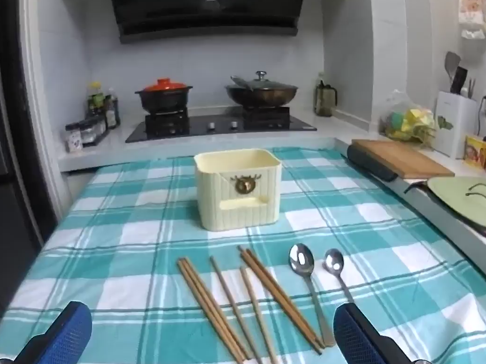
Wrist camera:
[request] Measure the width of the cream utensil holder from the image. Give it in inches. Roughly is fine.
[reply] around 6 inches
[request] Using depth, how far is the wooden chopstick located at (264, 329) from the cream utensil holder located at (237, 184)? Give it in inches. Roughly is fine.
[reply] around 11 inches
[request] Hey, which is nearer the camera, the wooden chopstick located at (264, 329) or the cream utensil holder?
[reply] the wooden chopstick
